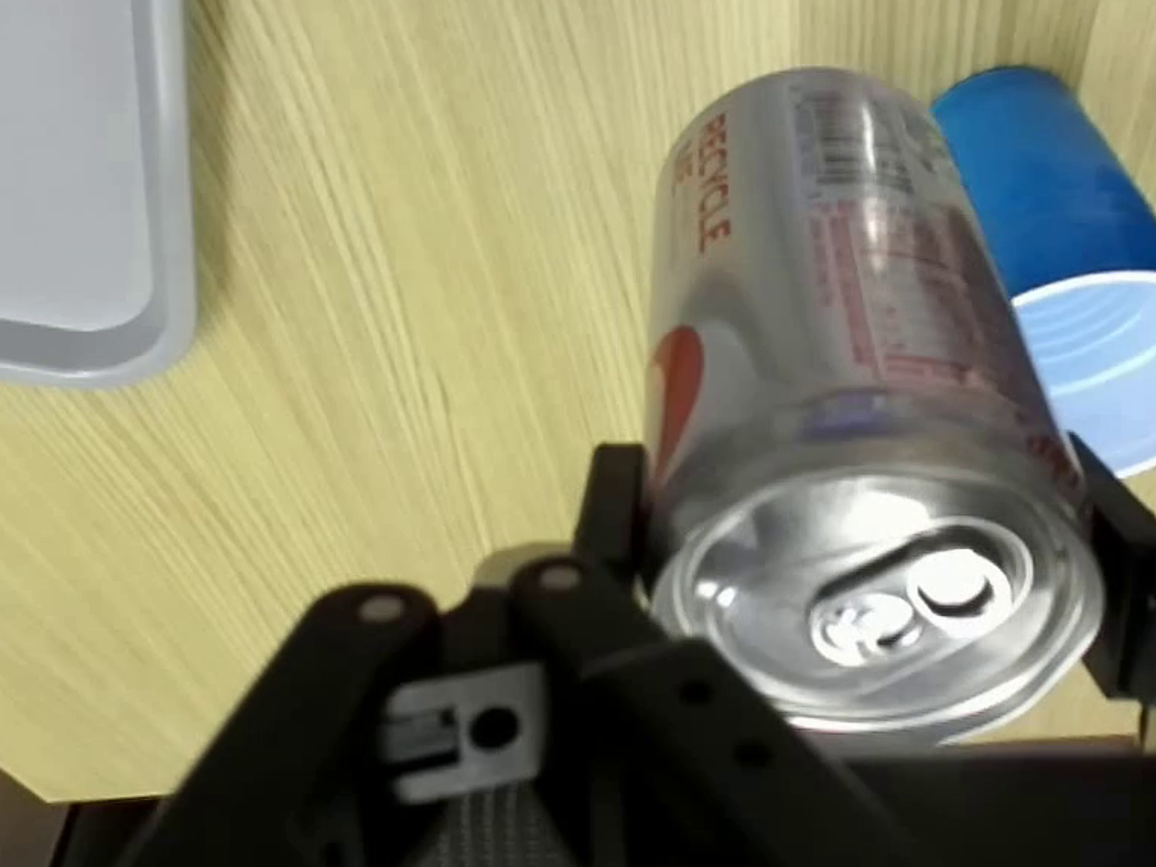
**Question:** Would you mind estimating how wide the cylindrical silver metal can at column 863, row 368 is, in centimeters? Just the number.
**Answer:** 5.1

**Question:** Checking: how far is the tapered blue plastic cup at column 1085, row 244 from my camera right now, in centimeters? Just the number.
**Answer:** 29.1

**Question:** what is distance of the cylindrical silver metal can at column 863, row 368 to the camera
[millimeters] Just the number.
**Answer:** 136

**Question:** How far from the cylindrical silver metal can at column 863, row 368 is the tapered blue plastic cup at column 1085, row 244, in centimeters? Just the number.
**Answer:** 18.3

